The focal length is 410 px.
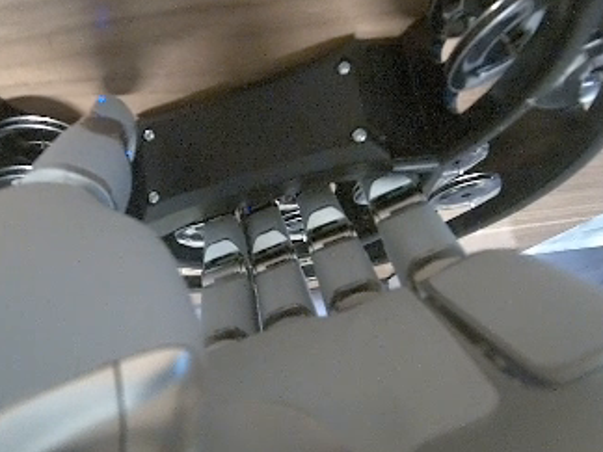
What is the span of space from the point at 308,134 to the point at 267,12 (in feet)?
0.126

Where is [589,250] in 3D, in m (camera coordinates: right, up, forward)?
(0.355, -0.028, 0.590)

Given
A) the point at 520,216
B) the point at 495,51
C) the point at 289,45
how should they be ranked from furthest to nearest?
the point at 520,216
the point at 289,45
the point at 495,51

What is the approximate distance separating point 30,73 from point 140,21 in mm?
43

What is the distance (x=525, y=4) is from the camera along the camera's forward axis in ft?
0.335

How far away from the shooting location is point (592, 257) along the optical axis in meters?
0.587

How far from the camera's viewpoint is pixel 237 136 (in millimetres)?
128

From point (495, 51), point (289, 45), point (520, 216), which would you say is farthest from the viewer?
point (520, 216)

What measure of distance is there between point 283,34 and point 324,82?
0.083 feet

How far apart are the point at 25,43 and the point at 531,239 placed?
1.689ft

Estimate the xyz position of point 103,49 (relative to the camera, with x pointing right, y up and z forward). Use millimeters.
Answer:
(-64, 52, 124)

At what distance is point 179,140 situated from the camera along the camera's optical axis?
138mm

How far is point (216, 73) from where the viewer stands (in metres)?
0.146

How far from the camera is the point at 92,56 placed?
125mm

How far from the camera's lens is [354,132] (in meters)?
0.121

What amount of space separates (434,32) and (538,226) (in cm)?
37.8

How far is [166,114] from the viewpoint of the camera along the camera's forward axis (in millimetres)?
144

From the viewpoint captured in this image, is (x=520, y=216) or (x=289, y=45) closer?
(x=289, y=45)

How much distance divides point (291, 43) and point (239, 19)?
21 millimetres

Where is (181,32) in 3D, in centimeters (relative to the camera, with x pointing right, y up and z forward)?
(-3.8, 5.6, 12.6)

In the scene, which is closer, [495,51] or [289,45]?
[495,51]

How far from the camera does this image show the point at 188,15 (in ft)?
0.396
